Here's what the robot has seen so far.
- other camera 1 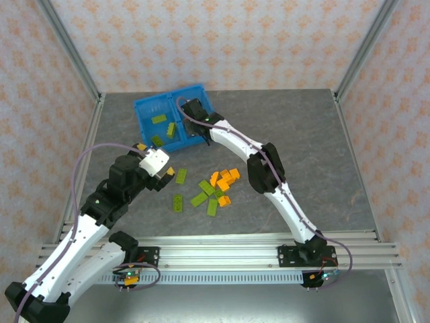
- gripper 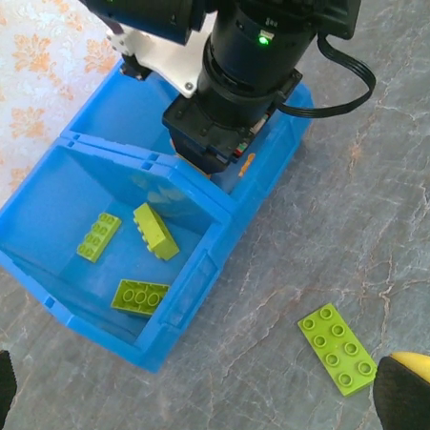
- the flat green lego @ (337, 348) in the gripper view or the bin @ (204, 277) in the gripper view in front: the flat green lego
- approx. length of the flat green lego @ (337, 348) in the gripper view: 6 cm
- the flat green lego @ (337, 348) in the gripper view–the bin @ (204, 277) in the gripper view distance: 12 cm
